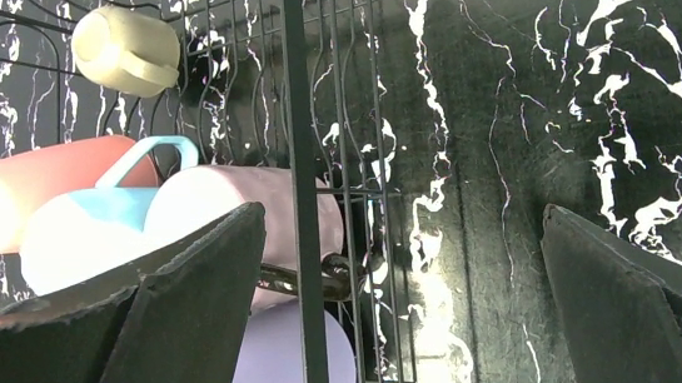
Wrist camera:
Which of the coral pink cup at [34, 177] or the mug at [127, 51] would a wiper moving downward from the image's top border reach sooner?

The mug.

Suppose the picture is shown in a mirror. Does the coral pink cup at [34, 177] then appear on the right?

Yes.

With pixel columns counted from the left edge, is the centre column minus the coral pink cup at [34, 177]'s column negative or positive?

Positive.

